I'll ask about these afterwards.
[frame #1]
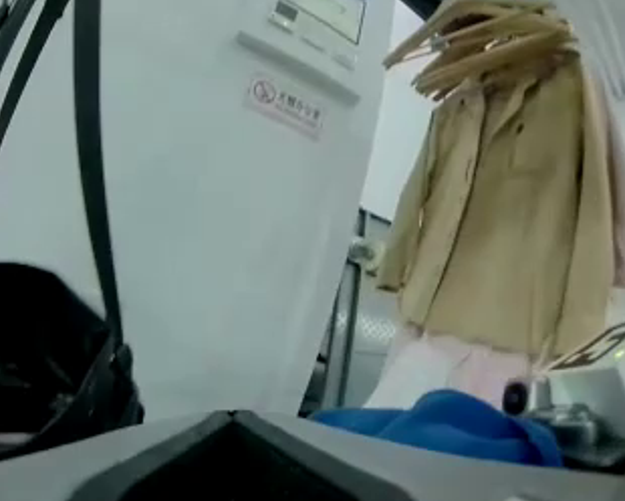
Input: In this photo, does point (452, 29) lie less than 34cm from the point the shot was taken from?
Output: no
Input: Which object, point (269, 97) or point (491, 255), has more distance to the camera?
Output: point (269, 97)
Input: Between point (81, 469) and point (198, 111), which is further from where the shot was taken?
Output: point (198, 111)
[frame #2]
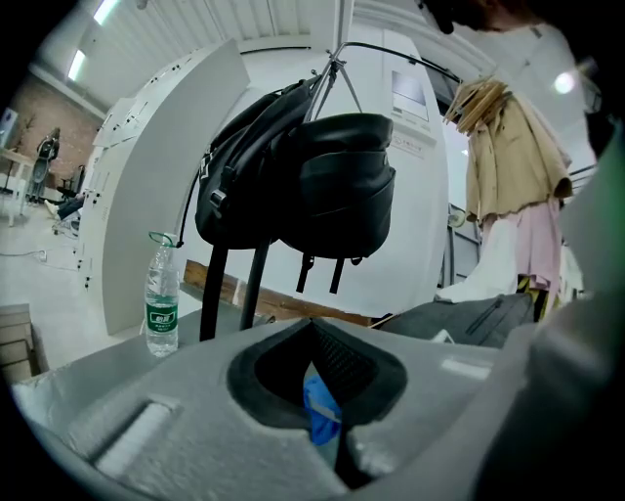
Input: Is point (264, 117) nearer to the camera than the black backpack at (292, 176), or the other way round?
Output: point (264, 117)
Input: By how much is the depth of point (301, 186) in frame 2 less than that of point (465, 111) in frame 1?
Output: 56cm
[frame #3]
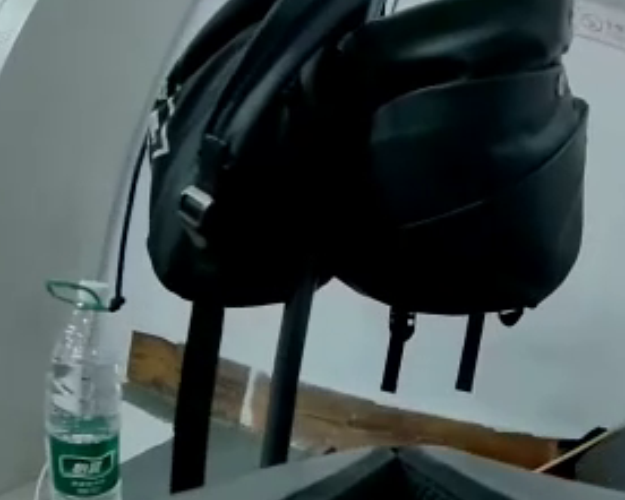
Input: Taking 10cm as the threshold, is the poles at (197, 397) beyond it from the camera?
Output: yes
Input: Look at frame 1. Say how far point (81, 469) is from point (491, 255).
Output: 68cm
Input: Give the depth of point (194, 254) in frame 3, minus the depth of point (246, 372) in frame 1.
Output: -56cm
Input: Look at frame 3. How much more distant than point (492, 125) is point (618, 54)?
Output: 41cm
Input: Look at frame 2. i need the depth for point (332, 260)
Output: 70cm
